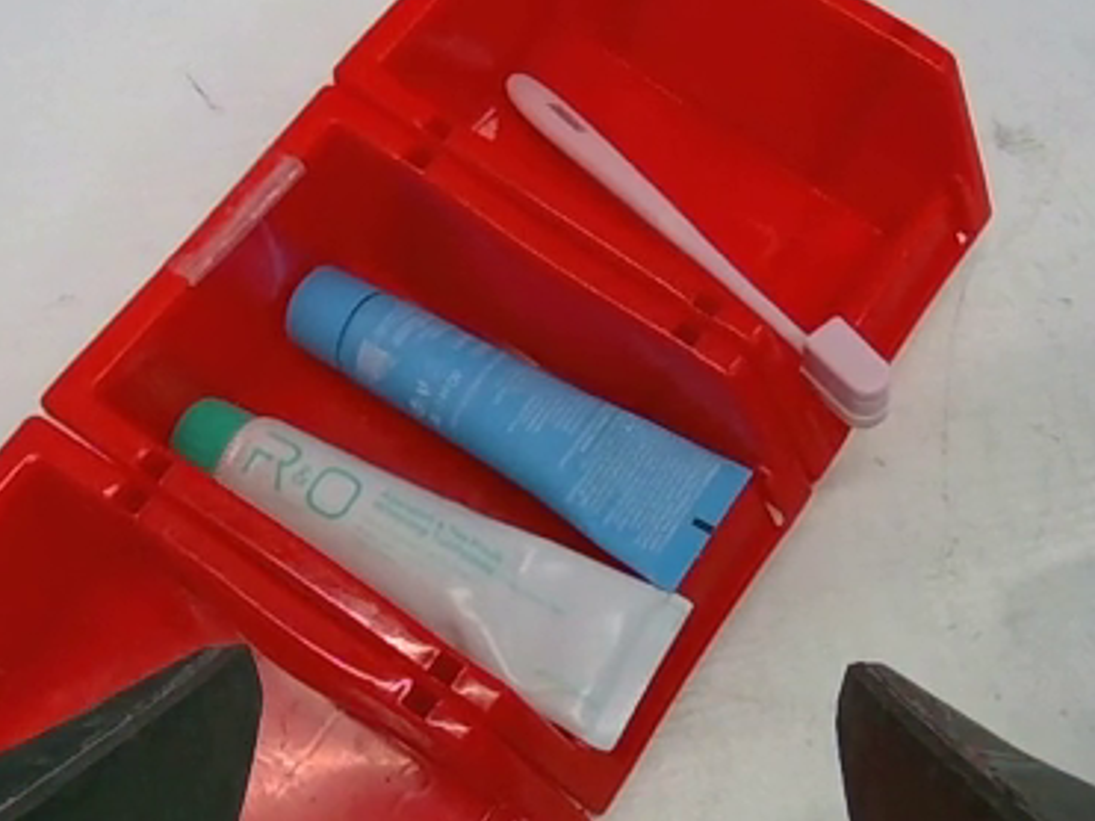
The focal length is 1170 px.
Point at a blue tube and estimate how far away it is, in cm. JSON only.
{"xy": [650, 494], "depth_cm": 33.5}
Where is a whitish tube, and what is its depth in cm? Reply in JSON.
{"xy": [577, 633], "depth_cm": 31.8}
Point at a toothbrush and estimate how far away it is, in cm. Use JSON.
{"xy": [845, 367], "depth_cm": 32.5}
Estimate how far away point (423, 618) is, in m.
0.323
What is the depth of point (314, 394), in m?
0.373
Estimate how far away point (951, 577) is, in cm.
38.7
